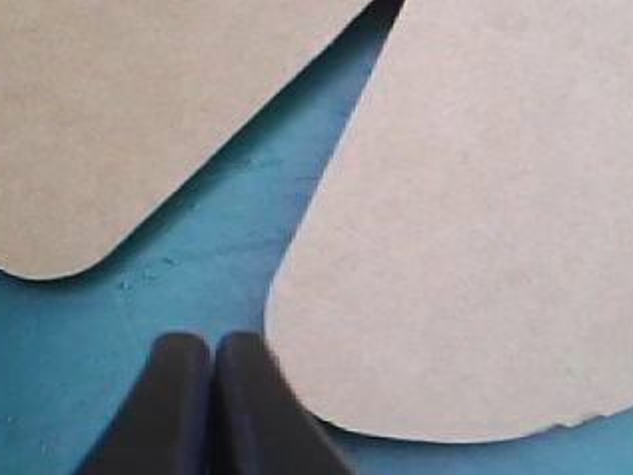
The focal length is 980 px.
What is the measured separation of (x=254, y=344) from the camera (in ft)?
0.381

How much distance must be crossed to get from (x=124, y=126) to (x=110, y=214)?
0.019 meters

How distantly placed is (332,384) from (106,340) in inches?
1.82

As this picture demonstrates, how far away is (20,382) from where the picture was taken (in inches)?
7.77

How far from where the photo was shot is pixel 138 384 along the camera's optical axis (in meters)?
0.104

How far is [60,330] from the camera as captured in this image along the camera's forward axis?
0.200m

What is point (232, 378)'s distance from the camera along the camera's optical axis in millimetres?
106

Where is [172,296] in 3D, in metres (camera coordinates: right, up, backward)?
(-0.029, -0.012, -0.202)

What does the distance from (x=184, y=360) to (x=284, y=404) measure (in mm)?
14

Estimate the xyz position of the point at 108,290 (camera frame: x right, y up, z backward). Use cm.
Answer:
(-4.3, -1.1, -20.1)

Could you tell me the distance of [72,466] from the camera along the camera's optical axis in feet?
0.634

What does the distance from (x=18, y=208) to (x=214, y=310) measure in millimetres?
46

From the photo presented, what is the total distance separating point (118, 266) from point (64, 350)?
2.0 cm

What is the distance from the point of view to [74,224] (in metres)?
0.200

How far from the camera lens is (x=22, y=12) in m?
0.206

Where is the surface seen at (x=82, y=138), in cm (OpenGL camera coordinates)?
(-4.9, 2.1, -20.3)

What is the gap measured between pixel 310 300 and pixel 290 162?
0.101 ft

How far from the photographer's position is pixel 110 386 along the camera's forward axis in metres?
0.197
